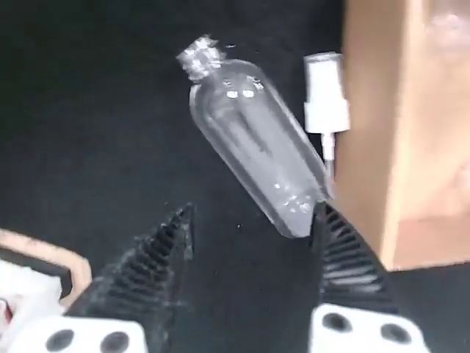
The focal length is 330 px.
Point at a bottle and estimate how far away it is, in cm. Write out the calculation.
Location: (240, 113)
Edge pixels: (223, 159), (289, 110)
Apparent span = √((289 - 223)² + (159 - 110)²) = 82 px
Actual span ≈ 4.8 cm
Depth = focal length · actual span / apparent span = 330 · 4.8 / 82 = 19.3 cm
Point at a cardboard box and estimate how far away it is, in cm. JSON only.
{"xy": [402, 178], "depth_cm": 15.7}
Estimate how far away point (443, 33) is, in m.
0.205
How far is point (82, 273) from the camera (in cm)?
19.1
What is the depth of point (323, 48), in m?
0.190
